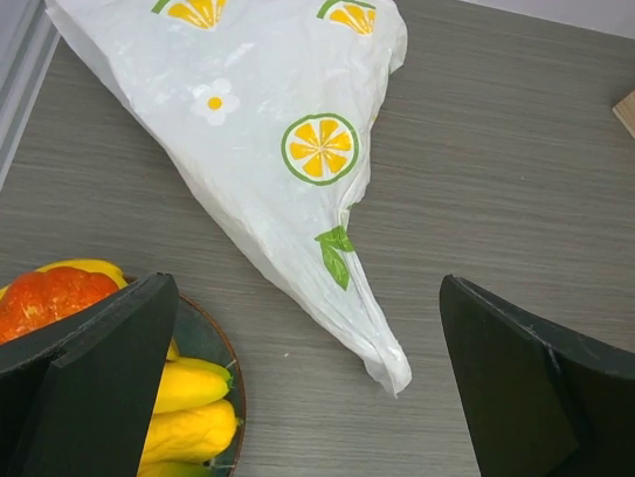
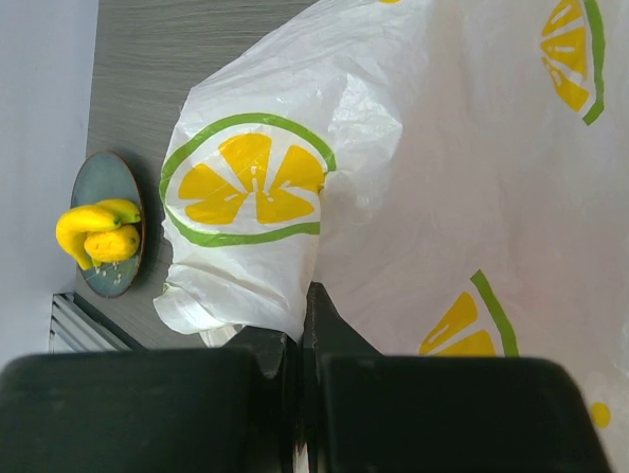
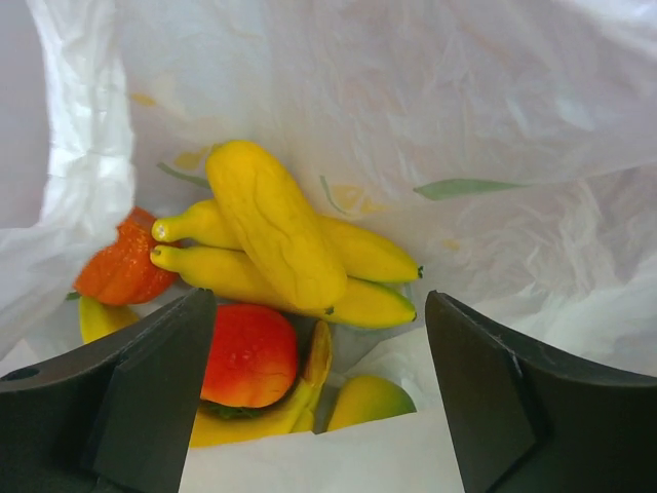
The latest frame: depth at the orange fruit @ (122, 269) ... 9.0 inches
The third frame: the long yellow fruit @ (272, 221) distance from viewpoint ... 8.3 inches
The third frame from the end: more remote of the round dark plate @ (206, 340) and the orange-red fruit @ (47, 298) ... the round dark plate
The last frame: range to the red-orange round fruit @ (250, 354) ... 9.3 inches
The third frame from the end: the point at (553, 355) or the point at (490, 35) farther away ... the point at (490, 35)
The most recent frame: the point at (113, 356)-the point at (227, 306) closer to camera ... the point at (113, 356)
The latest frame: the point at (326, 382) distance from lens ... 11.8 inches
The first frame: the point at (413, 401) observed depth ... 15.8 inches
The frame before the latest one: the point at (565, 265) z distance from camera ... 9.9 inches
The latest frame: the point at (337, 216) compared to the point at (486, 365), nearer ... the point at (486, 365)
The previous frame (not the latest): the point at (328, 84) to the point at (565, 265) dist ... 7.6 inches
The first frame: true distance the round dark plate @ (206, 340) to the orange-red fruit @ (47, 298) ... 5.4 inches
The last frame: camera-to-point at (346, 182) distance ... 8.5 inches
